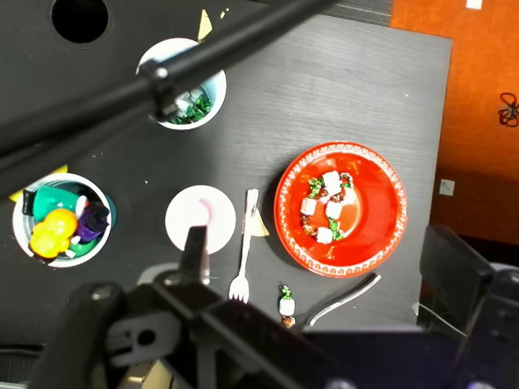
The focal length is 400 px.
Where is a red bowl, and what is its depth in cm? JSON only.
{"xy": [385, 238], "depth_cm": 53.0}
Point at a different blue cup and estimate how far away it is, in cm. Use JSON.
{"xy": [18, 229], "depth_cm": 40.6}
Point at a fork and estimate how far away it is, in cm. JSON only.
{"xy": [244, 245], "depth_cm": 54.9}
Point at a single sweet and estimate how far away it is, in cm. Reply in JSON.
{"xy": [287, 307], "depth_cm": 55.6}
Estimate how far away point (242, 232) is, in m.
0.550
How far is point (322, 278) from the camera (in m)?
0.569
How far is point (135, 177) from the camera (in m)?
0.534
